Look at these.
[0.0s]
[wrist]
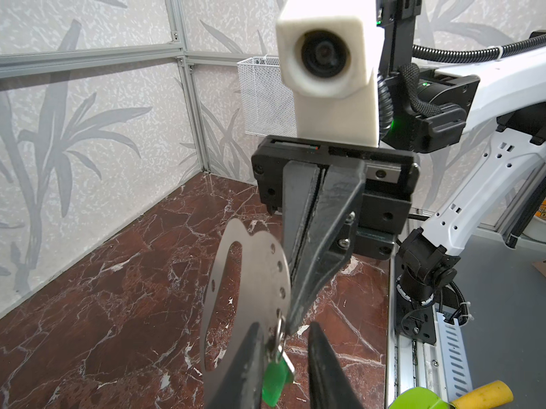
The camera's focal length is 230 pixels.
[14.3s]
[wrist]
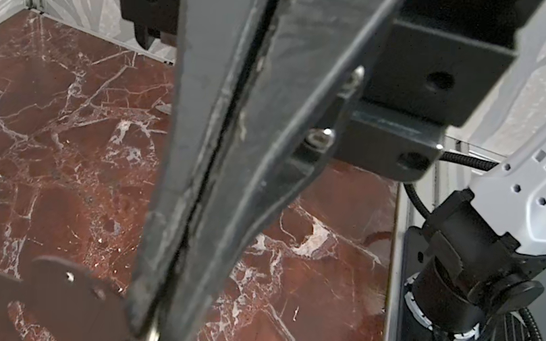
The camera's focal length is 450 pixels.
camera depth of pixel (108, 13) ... 0.817 metres
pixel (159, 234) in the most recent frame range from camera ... 0.081 metres
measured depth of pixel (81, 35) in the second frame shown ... 0.752 metres
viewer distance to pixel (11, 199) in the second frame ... 0.497 metres
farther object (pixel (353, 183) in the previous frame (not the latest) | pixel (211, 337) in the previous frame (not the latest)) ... pixel (211, 337) in the previous frame (not the latest)
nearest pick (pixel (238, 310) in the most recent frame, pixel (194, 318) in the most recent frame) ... pixel (194, 318) in the most recent frame
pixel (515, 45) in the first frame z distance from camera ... 0.223 metres
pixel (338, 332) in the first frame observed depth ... 0.433 metres
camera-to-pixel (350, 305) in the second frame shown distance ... 0.553 metres
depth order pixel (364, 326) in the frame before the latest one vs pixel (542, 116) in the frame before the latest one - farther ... pixel (364, 326) in the frame before the latest one
